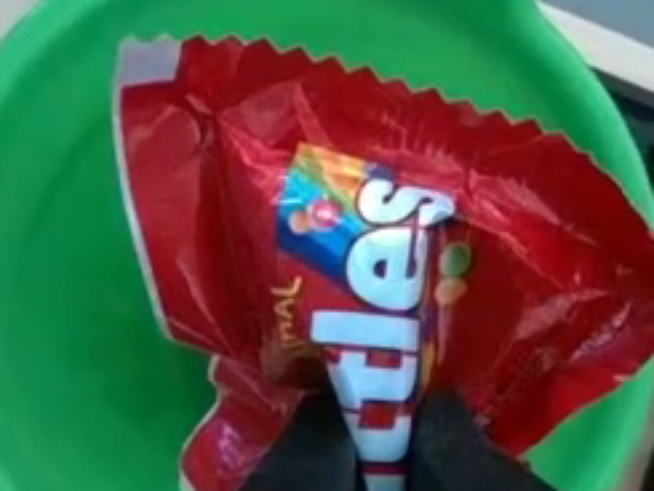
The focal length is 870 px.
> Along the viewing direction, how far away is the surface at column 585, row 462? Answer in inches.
about 7.9 inches
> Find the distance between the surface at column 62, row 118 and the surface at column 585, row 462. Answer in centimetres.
about 15.0 centimetres
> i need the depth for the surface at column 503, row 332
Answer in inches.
about 4.1 inches
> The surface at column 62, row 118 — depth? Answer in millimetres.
about 214 millimetres
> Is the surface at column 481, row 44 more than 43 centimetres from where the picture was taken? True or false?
false
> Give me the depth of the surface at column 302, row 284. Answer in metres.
about 0.097 metres
